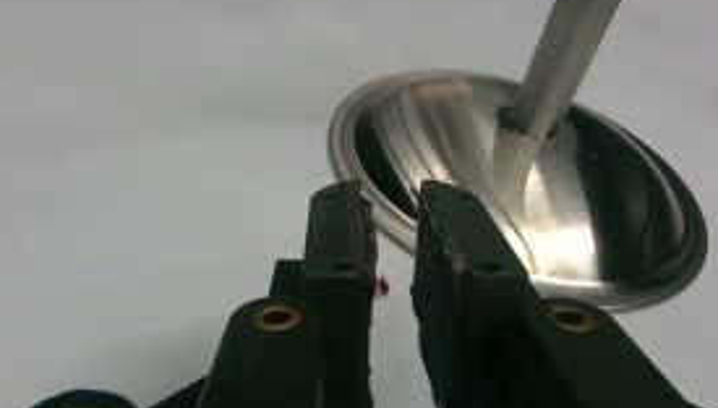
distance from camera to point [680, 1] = 46cm
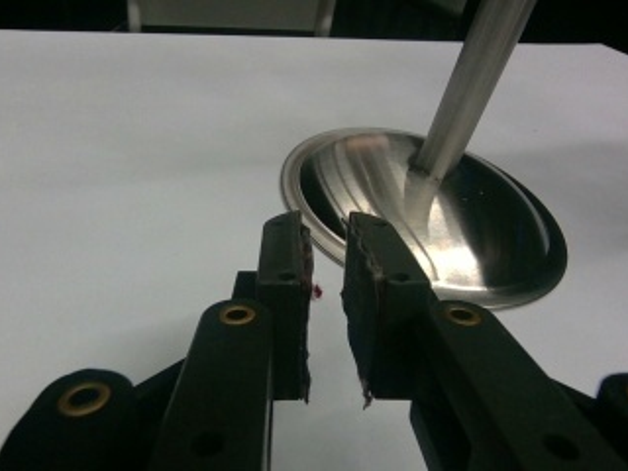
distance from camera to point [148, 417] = 6cm
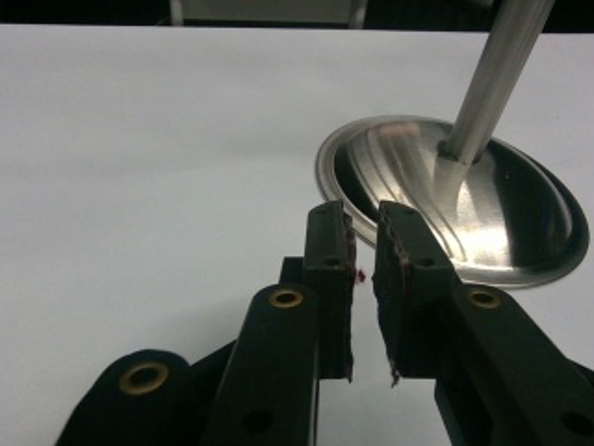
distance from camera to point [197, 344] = 14cm
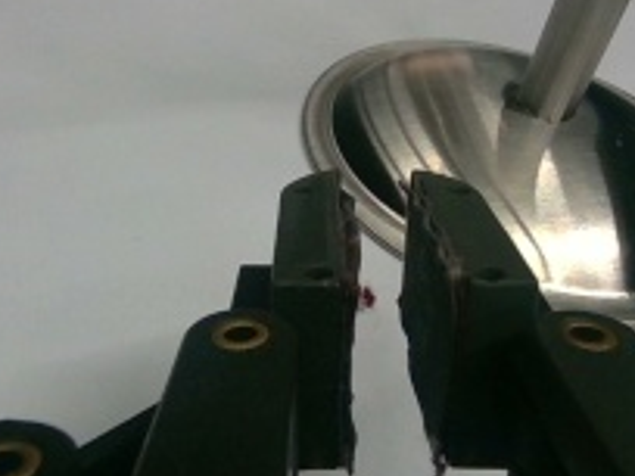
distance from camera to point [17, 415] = 13cm
